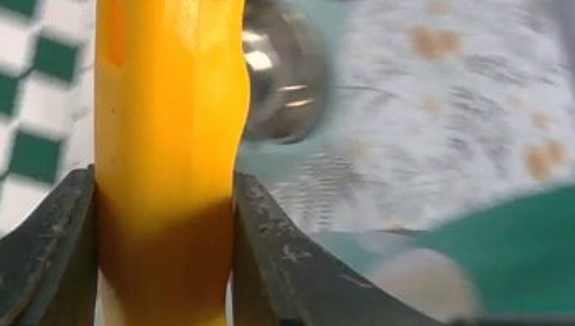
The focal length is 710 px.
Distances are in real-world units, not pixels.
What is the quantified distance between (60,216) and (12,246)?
1.5cm

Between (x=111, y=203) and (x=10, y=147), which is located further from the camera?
(x=10, y=147)

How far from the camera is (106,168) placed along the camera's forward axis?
12.2cm

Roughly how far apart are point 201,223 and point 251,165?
40.0 centimetres

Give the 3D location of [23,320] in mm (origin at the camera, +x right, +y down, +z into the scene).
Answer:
(-28, 17, 73)

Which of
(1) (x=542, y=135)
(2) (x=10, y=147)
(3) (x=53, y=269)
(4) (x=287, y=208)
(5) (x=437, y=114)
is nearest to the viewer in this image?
(3) (x=53, y=269)

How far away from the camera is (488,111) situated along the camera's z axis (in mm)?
773

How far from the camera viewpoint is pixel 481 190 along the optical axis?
0.73 metres

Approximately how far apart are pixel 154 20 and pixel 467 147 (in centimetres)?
65.8

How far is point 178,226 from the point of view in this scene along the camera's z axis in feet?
0.41

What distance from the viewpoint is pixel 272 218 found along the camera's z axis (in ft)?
0.38

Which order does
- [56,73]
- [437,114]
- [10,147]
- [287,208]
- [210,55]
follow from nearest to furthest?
[210,55]
[10,147]
[56,73]
[287,208]
[437,114]

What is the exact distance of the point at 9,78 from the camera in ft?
1.49

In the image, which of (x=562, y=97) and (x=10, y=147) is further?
(x=562, y=97)

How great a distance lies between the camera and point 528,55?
84.8 cm

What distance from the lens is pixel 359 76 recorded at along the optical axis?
26.32 inches

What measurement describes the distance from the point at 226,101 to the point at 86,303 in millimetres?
40

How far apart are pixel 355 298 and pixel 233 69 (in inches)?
1.81

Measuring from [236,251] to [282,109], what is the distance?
0.45 m

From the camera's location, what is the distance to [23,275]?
3.38 inches

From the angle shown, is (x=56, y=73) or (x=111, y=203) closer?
(x=111, y=203)

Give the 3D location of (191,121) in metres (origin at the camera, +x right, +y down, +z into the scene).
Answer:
(-0.016, -0.007, 0.116)

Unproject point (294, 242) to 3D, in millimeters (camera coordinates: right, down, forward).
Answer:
(0, 11, 105)
